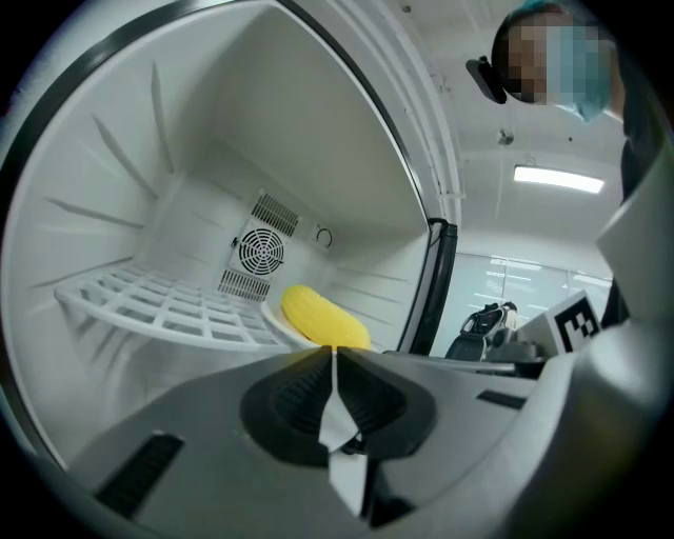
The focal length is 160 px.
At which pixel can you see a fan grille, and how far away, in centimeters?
[258, 250], 25.0 centimeters

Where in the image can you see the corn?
(321, 320)

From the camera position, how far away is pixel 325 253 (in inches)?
14.77

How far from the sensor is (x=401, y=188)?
0.666 feet

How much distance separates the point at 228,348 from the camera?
86 mm

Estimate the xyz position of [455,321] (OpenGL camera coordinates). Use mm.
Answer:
(2032, -895, -2323)

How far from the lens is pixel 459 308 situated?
2.358m

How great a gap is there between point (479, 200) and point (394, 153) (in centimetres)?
317.5

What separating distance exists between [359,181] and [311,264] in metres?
0.201

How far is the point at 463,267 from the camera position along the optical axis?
251.0cm

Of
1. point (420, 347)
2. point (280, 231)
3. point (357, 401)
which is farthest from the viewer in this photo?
point (280, 231)

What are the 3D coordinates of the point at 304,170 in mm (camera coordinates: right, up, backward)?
(-53, 158, -223)

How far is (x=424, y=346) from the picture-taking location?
0.237 metres

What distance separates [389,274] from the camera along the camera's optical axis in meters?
0.294

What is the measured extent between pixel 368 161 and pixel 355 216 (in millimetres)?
137

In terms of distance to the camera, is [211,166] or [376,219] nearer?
[211,166]

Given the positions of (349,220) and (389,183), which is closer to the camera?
(389,183)

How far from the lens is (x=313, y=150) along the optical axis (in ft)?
0.593

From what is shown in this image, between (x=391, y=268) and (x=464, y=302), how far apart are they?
301.1 centimetres
